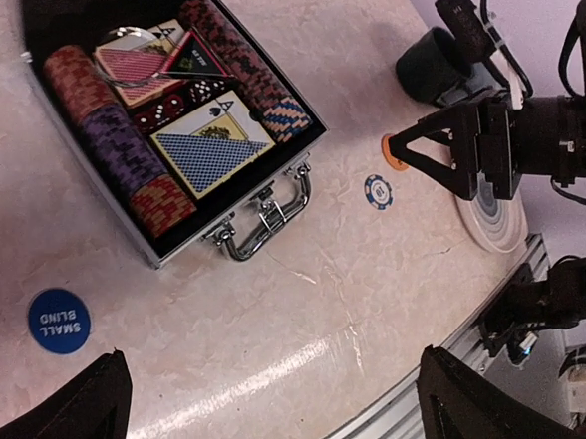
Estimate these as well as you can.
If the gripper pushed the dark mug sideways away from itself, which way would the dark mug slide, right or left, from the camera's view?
right
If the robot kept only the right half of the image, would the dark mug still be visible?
yes
